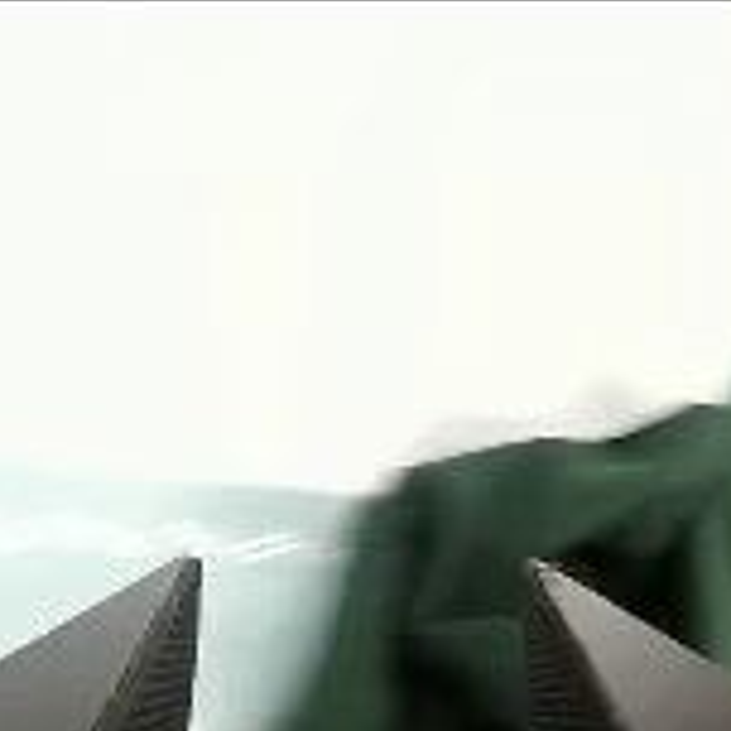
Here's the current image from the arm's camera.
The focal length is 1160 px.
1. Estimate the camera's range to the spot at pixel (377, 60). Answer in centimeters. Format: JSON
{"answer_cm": 37.8}
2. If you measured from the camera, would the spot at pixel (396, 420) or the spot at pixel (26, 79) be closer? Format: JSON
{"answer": "spot at pixel (26, 79)"}
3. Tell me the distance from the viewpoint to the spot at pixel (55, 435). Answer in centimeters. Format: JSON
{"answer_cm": 31.0}
